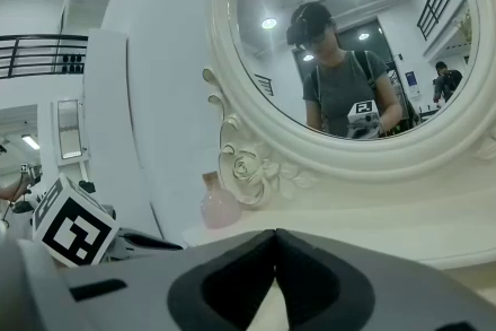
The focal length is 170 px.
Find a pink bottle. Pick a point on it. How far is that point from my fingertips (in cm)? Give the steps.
Where the fingertips would meet: at (263, 228), depth: about 10.7 cm
Pink bottle: at (220, 207), depth: about 30.5 cm
Ahead = object depth - fingertip depth = 30.5 - 10.7 = 19.8 cm
Right of the fingertips: about -9.5 cm
Down from the fingertips: about 5.9 cm
Total distance = sqrt(ahead^2 + right^2 + down^2) = sqrt(19.8^2 + (-9.5)^2 + 5.9^2) = 22.7 cm
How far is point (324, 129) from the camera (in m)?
0.263
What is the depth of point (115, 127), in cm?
73.8
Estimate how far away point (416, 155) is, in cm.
17.7
